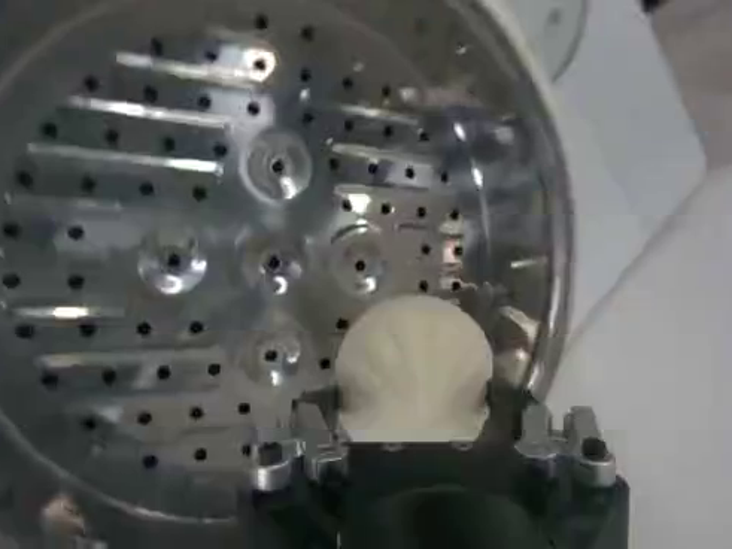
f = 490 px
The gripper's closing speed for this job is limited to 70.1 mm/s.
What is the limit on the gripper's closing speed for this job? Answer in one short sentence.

The gripper's closing speed is limited to 70.1 mm/s.

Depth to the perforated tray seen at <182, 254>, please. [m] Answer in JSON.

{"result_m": 0.251}

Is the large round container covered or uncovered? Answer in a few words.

Uncovered

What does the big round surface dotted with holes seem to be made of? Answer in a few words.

Shiny metal

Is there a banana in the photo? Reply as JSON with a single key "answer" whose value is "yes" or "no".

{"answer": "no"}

